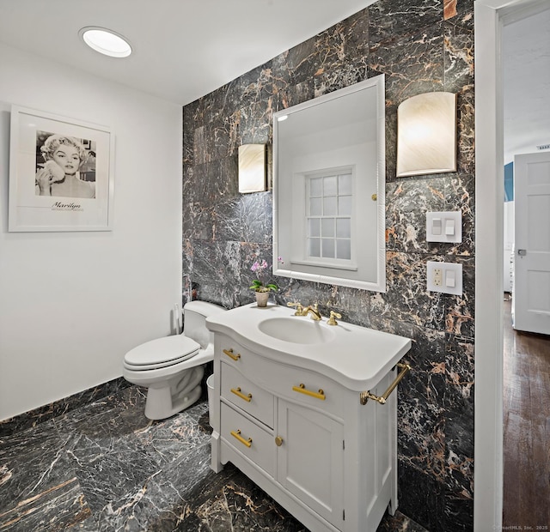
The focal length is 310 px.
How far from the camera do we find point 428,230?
1.37 meters

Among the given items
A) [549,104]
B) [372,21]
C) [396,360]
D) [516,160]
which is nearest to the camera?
[396,360]

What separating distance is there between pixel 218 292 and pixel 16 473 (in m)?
1.55

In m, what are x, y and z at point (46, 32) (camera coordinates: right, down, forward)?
(-1.30, -1.33, 1.77)

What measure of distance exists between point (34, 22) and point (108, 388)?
2392 millimetres

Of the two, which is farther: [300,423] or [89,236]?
[89,236]

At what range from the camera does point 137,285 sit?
102 inches

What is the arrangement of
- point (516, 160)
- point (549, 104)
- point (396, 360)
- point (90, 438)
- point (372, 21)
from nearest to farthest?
point (396, 360) → point (372, 21) → point (90, 438) → point (549, 104) → point (516, 160)

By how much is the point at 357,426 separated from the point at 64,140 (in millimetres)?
2451

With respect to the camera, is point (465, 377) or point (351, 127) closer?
point (465, 377)

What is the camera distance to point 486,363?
124cm

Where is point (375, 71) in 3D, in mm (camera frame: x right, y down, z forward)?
(488, -949, 1523)

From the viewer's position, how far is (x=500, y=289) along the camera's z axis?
1.22 m

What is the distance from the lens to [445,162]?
1.27 m

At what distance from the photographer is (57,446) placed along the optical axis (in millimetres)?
1900

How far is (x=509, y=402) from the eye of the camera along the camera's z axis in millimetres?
2307

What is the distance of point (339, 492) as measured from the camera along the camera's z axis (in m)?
1.18

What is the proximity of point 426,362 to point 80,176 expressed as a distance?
8.04ft

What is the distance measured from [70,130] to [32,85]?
31 centimetres

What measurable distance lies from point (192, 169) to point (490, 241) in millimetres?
2283

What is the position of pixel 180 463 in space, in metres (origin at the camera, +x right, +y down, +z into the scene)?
(-0.54, 1.13, 1.78)

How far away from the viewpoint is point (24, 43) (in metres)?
1.88

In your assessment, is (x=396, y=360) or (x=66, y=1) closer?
(x=396, y=360)
